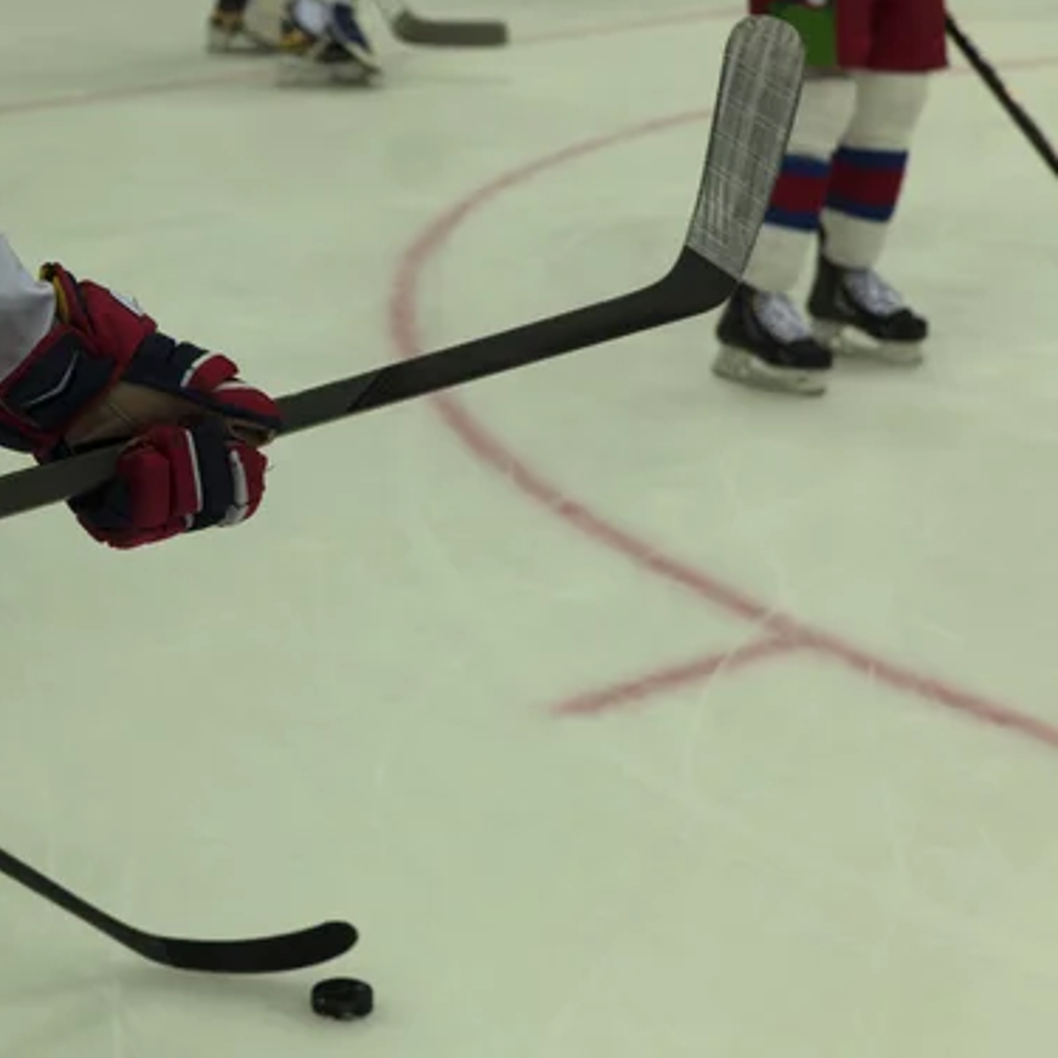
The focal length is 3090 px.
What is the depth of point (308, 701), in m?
4.426
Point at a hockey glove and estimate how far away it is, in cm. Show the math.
Pixel: (136, 410)
Edges: (29, 356), (263, 495)
Size in the image = √((263 - 29)² + (495 - 356)²) = 272 px
Physical size ≈ 28.2 cm
Distance = focal length · physical size / size in the image = 3090 · 28.2 / 272 = 320.4 cm
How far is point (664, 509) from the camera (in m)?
4.976
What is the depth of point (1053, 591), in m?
4.711
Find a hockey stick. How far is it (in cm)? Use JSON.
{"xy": [119, 932], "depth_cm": 391.4}
